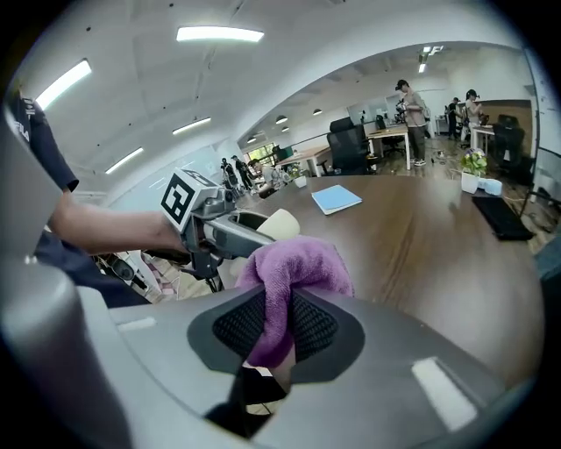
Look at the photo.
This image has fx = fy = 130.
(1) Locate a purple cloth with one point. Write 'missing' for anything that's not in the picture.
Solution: [294, 273]
